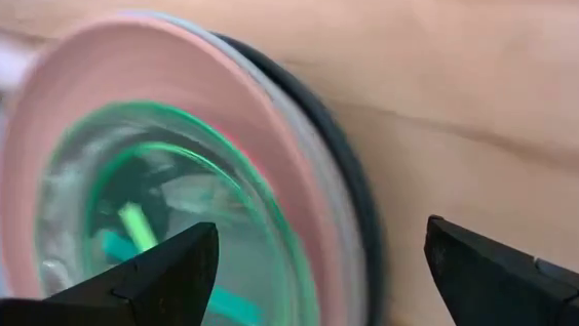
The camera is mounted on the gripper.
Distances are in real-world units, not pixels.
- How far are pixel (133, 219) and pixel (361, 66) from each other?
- 13.1 cm
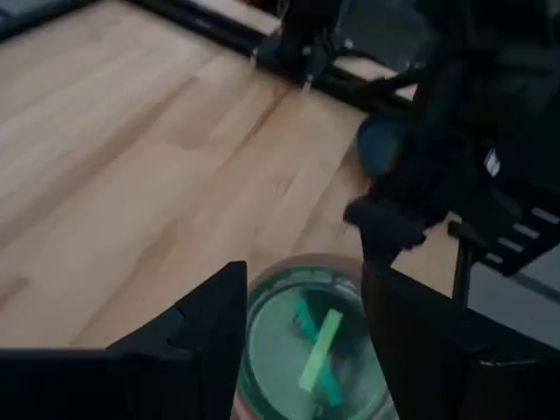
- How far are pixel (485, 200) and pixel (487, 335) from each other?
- 27.6 cm
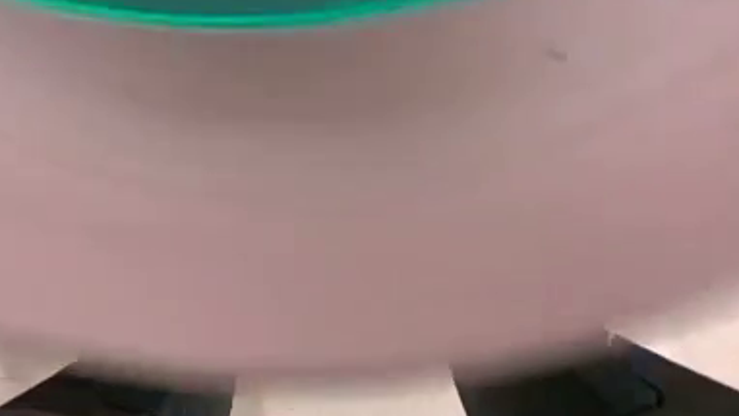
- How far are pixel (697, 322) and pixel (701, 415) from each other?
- 9.1 cm
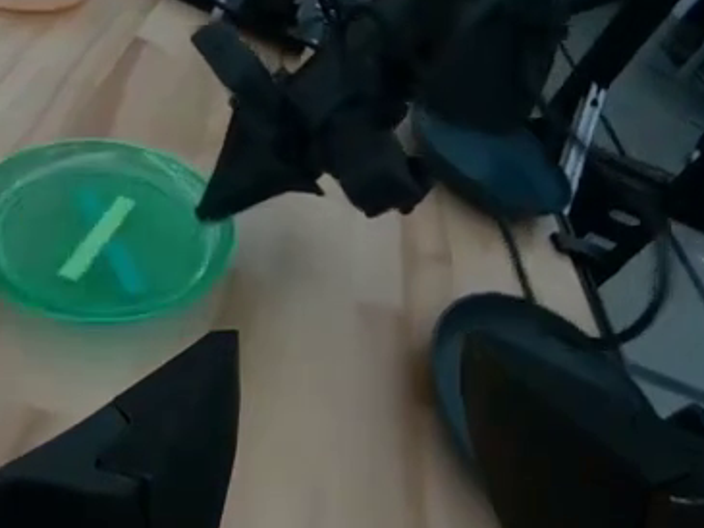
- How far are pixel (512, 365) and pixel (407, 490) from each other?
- 29.1 cm
